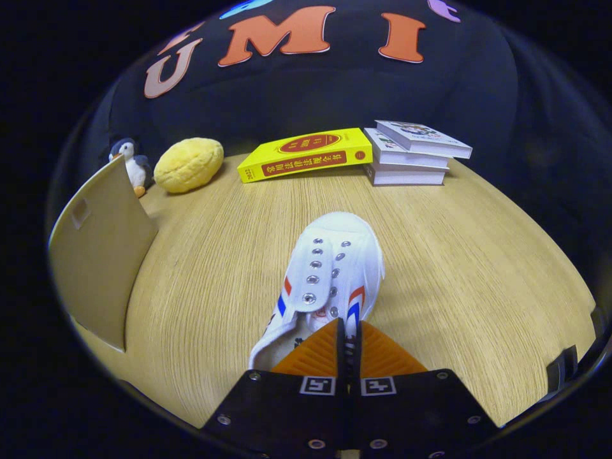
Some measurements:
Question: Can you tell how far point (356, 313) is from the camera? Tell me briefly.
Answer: Close to 5.1 in.

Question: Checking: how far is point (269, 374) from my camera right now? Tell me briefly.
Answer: Point (269, 374) sits about 2.7 in away.

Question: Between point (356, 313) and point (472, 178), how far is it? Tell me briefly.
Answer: About 19.3 in, straight-line.

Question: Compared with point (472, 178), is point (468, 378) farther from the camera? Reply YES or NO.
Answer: NO

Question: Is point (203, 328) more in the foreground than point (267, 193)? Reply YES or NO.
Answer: YES

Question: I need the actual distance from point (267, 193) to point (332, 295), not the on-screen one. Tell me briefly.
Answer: About 10.6 in.

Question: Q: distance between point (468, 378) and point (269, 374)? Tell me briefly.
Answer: Roughly 6.5 in.

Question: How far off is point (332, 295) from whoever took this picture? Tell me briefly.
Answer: About 5.8 in from the camera.

